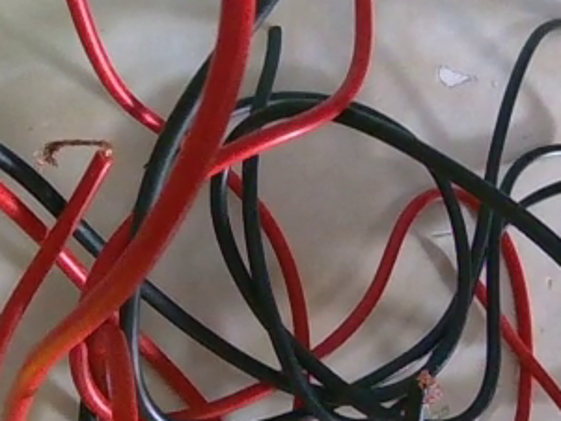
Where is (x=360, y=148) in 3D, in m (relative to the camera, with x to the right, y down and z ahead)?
(0.019, -0.015, 0.177)

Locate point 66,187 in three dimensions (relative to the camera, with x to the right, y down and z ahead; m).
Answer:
(-0.042, -0.005, 0.145)

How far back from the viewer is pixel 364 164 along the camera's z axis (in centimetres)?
17.6

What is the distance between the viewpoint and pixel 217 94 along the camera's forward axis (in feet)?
0.236

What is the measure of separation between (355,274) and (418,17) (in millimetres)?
71

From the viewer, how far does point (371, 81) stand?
181 mm

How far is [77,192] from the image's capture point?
0.406ft

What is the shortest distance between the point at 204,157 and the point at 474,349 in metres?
0.128

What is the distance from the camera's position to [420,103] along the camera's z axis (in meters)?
0.187

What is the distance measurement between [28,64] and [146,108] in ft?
0.081

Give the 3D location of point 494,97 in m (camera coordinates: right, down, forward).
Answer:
(0.059, -0.031, 0.198)

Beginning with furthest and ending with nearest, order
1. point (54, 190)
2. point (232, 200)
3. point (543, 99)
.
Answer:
point (543, 99) → point (232, 200) → point (54, 190)

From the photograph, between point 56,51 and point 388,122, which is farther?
point 388,122

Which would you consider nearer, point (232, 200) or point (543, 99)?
point (232, 200)

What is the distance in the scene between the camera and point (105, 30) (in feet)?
0.503

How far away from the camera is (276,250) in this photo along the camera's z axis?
0.159m

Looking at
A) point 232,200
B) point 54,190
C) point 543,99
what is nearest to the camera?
point 54,190

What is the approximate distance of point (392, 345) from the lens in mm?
172

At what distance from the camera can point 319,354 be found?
0.161 m

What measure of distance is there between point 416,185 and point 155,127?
6.8 cm

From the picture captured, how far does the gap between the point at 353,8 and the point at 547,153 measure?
6.9 cm

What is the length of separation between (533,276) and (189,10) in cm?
11.2
